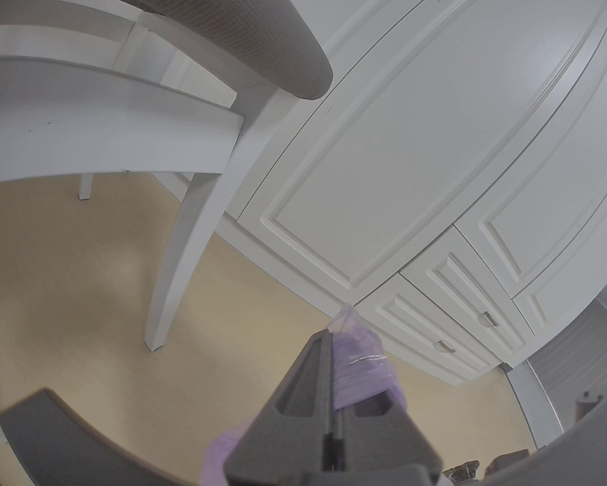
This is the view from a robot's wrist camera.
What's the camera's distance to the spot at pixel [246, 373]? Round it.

15 in from the camera.

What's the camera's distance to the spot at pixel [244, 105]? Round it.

4 in from the camera.

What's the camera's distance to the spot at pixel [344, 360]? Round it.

3 in from the camera.

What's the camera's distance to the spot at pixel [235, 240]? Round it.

23 in from the camera.

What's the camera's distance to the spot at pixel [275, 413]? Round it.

2 in from the camera.

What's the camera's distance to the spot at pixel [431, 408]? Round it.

22 in from the camera.

